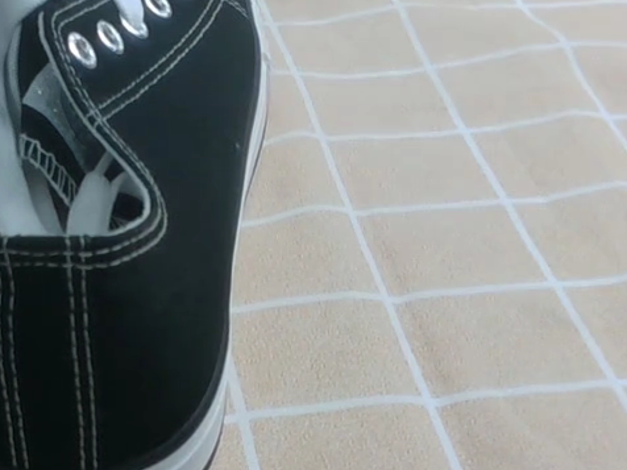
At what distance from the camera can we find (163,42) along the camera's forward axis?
0.261 m

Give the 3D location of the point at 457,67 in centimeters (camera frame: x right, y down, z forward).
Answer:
(4.9, -5.8, 44.3)

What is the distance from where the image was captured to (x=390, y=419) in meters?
0.310

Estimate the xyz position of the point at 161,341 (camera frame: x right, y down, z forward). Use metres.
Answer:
(-0.031, 0.022, 0.245)

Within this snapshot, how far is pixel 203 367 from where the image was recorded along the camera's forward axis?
266 mm

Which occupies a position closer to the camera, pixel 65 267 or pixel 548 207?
pixel 65 267

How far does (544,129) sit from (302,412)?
0.154 m

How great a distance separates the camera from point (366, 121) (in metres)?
0.413

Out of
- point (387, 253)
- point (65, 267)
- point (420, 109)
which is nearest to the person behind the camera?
point (65, 267)

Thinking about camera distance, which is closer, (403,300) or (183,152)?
(183,152)

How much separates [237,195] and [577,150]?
0.163 metres

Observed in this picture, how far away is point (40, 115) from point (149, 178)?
0.029 m

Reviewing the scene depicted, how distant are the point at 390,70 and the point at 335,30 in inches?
1.24

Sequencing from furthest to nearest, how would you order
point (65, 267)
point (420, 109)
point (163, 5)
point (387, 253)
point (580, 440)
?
point (420, 109)
point (387, 253)
point (580, 440)
point (163, 5)
point (65, 267)

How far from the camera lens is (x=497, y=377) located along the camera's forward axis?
32.5 cm

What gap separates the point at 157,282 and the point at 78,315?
1.8 centimetres

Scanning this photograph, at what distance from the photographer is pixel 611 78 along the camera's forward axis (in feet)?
1.453

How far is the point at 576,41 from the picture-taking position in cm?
46.2

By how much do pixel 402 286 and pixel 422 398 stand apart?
0.043 m

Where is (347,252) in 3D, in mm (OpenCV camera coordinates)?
(10, 5, 361)

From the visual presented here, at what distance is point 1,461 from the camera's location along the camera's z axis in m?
0.251

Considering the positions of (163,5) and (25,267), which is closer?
(25,267)

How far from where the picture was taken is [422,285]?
0.352 meters
